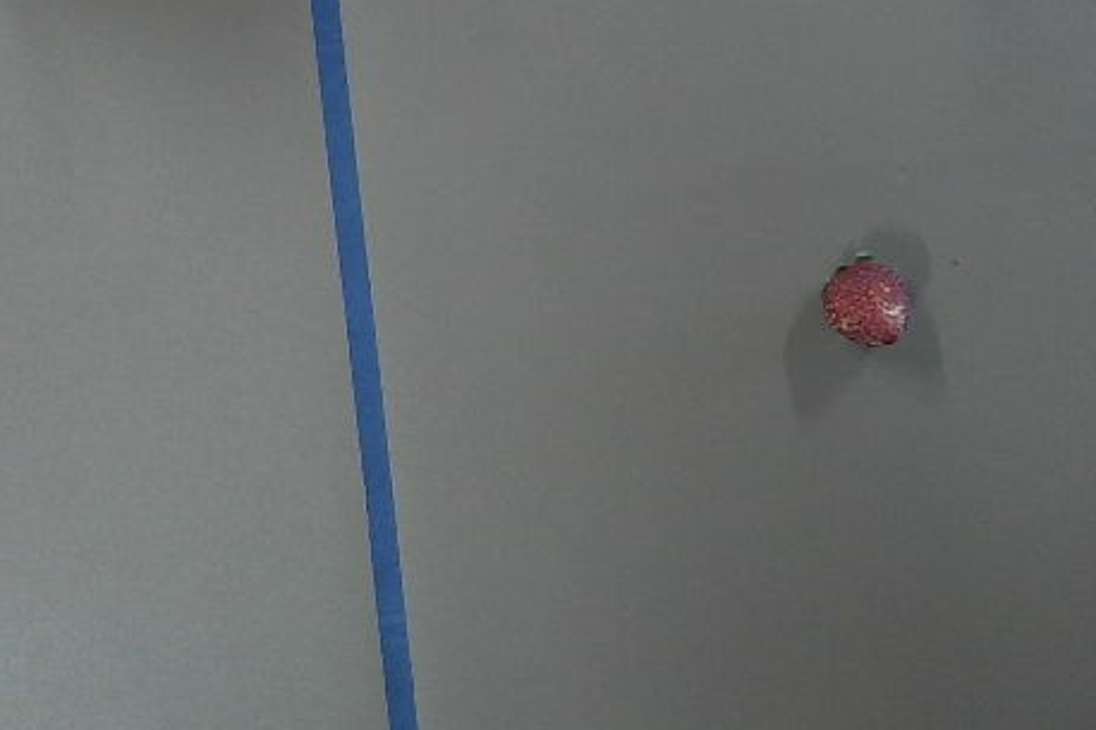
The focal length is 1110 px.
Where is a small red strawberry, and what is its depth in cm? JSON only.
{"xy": [869, 302], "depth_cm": 39.0}
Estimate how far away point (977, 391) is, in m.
0.43
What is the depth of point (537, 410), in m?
0.41
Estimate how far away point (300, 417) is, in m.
0.40
